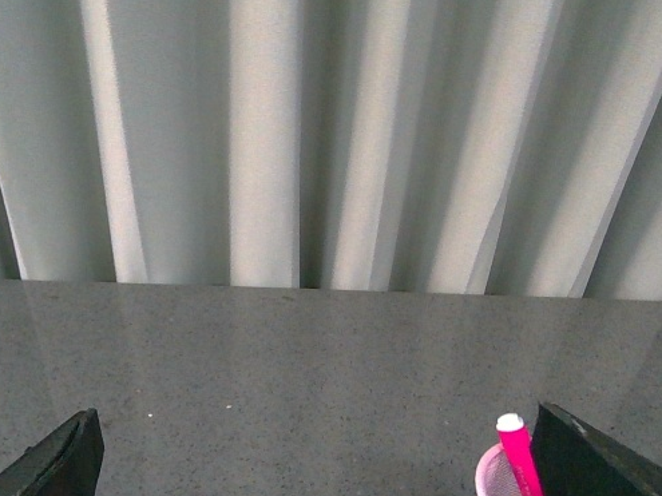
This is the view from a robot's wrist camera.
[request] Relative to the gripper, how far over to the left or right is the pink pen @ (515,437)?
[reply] The lateral offset of the pink pen @ (515,437) from the gripper fingertips is 0.120 meters right.
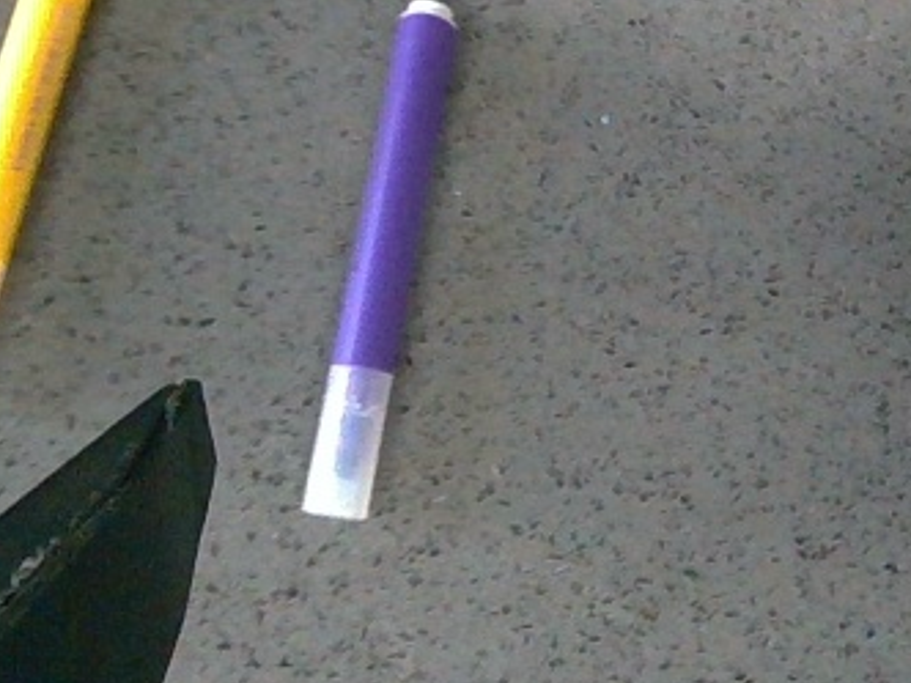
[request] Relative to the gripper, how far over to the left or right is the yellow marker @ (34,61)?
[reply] The lateral offset of the yellow marker @ (34,61) from the gripper fingertips is 0.135 meters left.
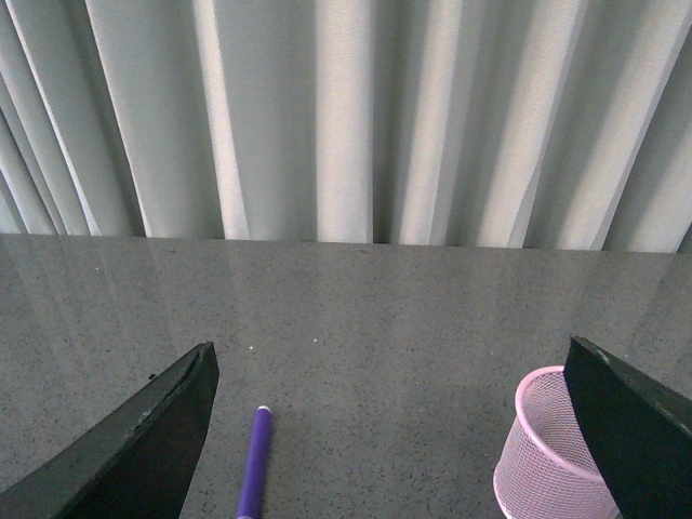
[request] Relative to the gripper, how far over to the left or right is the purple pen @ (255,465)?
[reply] The lateral offset of the purple pen @ (255,465) from the gripper fingertips is 0.081 meters left.
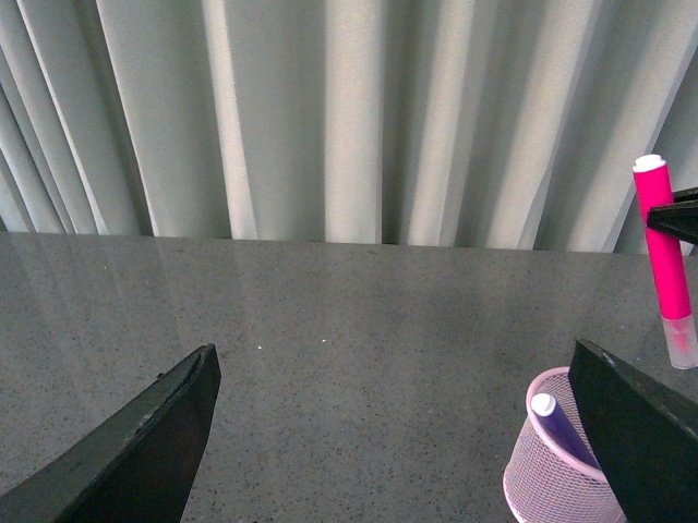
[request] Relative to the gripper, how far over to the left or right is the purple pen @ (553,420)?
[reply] The lateral offset of the purple pen @ (553,420) from the gripper fingertips is 0.117 meters right.
